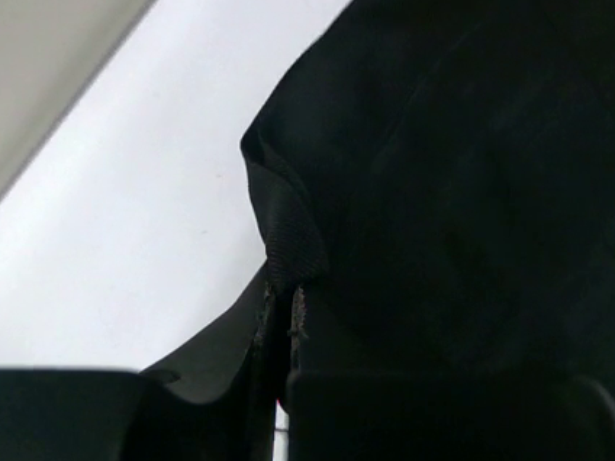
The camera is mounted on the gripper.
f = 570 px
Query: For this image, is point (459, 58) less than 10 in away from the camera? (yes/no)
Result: yes
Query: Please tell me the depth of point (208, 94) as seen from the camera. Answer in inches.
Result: about 25.9 in
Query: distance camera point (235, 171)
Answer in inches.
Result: about 24.0 in
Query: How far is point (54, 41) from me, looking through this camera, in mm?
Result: about 699 mm
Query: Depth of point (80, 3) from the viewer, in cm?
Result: about 70.0 cm
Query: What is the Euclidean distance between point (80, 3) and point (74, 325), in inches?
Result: about 15.7 in
